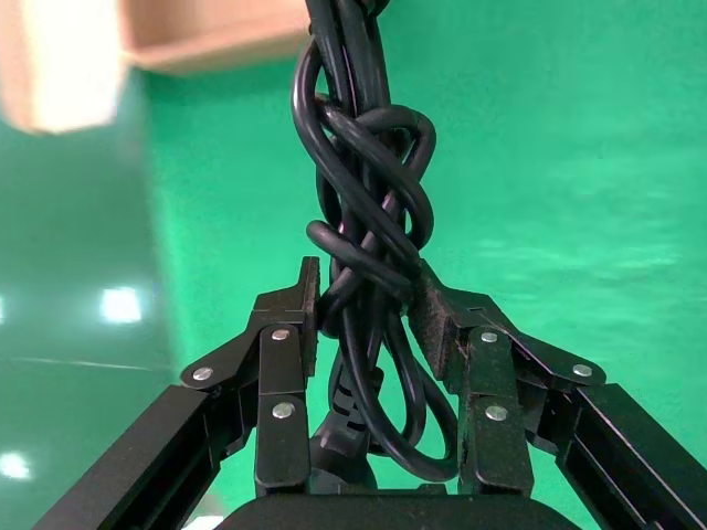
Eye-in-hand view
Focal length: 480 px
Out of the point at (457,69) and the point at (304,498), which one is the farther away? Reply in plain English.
The point at (457,69), it's more distant.
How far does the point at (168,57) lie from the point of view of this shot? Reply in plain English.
Looks like 39.1 centimeters.
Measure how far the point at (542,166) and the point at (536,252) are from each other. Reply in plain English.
They're about 6.4 centimeters apart.
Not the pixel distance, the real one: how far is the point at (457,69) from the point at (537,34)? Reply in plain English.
I get 5.7 centimeters.
